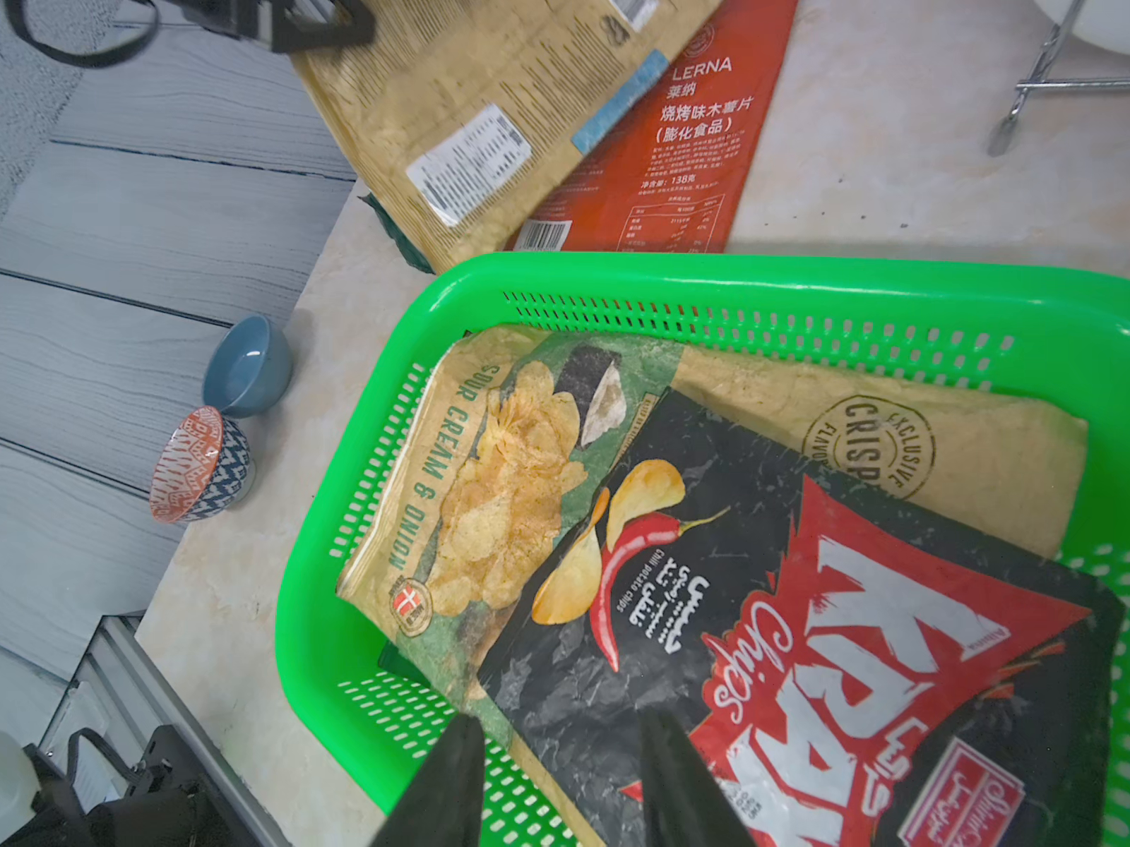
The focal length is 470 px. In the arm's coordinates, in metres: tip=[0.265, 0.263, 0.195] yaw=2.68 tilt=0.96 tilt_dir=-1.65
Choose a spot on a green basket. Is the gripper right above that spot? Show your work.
Green basket: pixel (1092, 342)
Where the gripper would land: (685, 698)
Offset right in the picture ≈ 0.137 m
Offset up in the picture ≈ 0.099 m
Picture right, in the arm's axes = (cos(yaw), sin(yaw)) = (cos(2.68), sin(2.68)) = (-0.895, 0.445)
Picture up, in the arm's axes = (-sin(yaw), cos(yaw)) = (-0.445, -0.895)
Move = offset right × picture right + offset up × picture up = 0.137 × (-0.895, 0.445) + 0.099 × (-0.445, -0.895) = (-0.167, -0.028) m
Target = tip + move = (0.265, 0.263) + (-0.167, -0.028) = (0.098, 0.235) m
Length of the move = √((-0.167)² + (-0.028)²) = 0.169 m
Lined up (within 0.02 m)? 0.169 ≥ 0.02, so no
